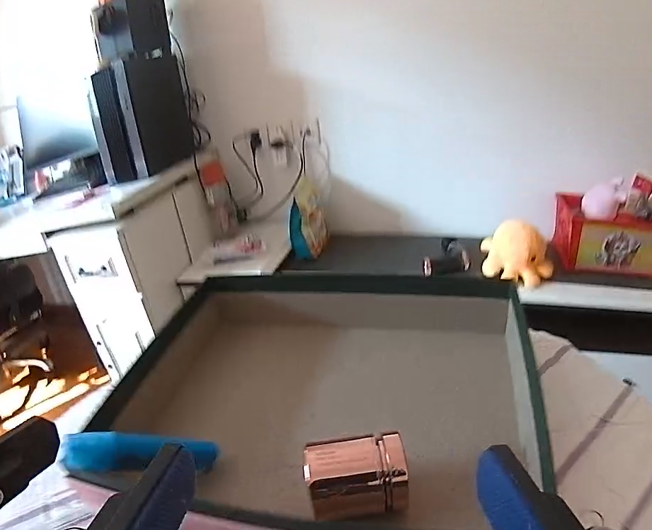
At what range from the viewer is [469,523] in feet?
0.650

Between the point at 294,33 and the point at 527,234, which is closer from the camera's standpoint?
the point at 527,234

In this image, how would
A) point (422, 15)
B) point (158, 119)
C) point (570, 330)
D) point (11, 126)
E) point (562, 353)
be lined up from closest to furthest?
point (562, 353), point (570, 330), point (422, 15), point (158, 119), point (11, 126)

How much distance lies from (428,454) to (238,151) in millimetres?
1307

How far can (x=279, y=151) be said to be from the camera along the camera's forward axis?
1.370 m

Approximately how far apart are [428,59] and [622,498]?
1.220m

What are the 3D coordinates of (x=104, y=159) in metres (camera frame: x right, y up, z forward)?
(-0.655, 0.336, 1.165)

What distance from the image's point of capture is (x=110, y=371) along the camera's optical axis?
1286mm

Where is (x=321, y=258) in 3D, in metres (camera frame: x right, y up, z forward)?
(-0.015, 0.020, 1.292)

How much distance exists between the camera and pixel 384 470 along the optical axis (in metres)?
0.198

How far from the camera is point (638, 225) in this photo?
0.964 meters

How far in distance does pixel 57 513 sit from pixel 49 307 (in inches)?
90.18

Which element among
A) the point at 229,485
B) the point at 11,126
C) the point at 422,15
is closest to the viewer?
the point at 229,485

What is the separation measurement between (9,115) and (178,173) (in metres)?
1.240

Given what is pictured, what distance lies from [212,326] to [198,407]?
0.096m

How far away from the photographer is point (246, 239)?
53.11 inches

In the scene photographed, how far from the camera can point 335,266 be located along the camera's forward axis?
4.054ft

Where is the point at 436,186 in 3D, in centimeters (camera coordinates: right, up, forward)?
(33.5, 24.7, 130.3)

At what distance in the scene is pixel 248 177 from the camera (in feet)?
4.693

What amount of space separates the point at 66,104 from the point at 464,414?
1641 millimetres

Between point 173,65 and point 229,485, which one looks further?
point 173,65

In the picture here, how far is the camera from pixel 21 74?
4.927 ft

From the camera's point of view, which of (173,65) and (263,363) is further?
(173,65)
